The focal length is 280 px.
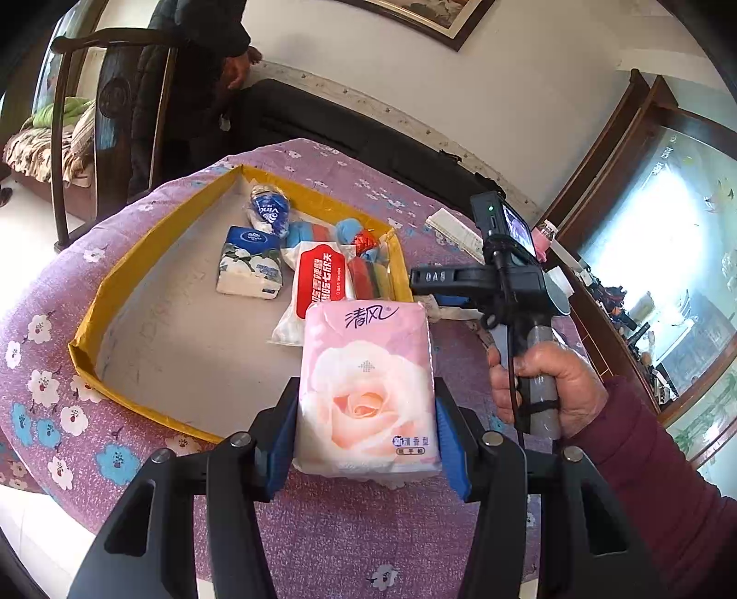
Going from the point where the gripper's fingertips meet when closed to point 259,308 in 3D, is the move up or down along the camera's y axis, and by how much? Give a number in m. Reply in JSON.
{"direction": "up", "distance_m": 0.036}

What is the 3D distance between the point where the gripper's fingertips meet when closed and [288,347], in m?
0.10

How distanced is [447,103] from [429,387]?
6.253ft

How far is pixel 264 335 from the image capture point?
0.664 feet

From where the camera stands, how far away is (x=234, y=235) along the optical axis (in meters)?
0.23

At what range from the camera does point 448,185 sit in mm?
1549

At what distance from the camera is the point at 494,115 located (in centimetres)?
138.8

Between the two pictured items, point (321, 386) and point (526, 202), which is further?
point (526, 202)

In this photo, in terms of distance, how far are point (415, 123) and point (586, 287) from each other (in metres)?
1.38

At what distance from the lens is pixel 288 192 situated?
13.28 inches

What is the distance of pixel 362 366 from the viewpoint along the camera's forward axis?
0.357 ft

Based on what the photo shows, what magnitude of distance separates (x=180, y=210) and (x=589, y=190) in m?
1.98

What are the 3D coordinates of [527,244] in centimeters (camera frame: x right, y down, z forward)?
(14.5, -5.9, 22.4)

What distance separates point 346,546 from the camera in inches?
4.62

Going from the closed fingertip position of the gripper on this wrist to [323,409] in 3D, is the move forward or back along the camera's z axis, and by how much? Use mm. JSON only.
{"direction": "back", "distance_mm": 32}

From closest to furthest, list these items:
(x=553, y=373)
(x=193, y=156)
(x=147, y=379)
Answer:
(x=147, y=379) < (x=553, y=373) < (x=193, y=156)

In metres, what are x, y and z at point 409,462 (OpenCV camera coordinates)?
(0.015, 0.053, 0.088)

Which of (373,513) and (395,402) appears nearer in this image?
(395,402)

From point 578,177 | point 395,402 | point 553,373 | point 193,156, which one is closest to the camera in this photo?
point 395,402

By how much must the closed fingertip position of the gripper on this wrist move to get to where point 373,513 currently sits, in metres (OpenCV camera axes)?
(0.004, 0.090, 0.010)

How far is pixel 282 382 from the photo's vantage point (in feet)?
0.60

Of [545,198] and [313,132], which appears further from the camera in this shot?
[545,198]

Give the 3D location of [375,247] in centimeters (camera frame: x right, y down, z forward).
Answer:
(1.0, -7.7, 34.2)

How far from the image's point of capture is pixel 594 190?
3.847 feet

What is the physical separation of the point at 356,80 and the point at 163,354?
1859 mm

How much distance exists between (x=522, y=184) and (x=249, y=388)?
7.025ft
